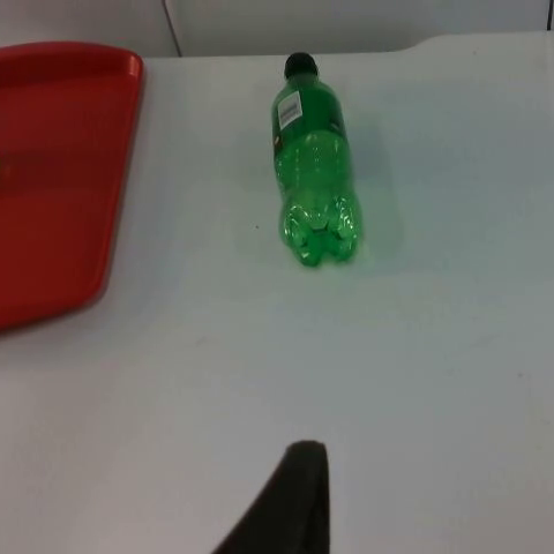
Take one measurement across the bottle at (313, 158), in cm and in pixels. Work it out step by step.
Physical size ≈ 5.9 cm
Opposite edges: (275, 164), (348, 153)
Size in pixels = √((348 − 275)² + (164 − 153)²) = 74 px
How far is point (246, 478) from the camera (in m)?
0.43
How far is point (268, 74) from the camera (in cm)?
72.2
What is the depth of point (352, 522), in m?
0.40
